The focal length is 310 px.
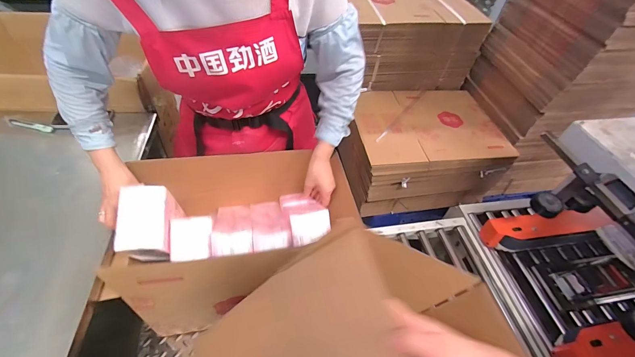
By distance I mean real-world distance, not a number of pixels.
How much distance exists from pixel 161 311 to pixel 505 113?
5.744 ft

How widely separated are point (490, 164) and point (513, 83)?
0.427 meters

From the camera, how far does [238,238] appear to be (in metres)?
0.675

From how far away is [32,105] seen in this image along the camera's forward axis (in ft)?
2.953

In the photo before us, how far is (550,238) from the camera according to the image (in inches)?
46.71

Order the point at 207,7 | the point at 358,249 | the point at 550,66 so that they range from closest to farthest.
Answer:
the point at 358,249
the point at 207,7
the point at 550,66

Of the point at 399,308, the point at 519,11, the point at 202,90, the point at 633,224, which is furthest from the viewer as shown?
the point at 519,11

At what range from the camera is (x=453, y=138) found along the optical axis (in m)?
1.526

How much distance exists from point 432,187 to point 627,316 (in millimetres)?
881

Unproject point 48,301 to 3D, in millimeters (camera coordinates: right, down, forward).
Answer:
(-586, 267, 673)

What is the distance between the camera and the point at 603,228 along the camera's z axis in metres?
0.855

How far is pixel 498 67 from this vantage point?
1.608m

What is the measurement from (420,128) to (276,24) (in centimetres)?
118.7

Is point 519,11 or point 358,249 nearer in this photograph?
point 358,249

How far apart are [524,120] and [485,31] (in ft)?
1.703

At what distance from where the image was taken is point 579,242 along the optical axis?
3.926 ft

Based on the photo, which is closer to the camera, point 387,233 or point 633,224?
point 633,224

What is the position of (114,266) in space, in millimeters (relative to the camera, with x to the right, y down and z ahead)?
(-438, 189, 666)

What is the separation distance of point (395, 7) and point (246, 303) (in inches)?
63.82

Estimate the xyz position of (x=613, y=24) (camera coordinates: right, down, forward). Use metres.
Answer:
(1.060, -0.553, 1.108)

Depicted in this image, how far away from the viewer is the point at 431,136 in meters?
1.523

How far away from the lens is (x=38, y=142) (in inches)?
33.19

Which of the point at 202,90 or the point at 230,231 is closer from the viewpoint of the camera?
the point at 202,90
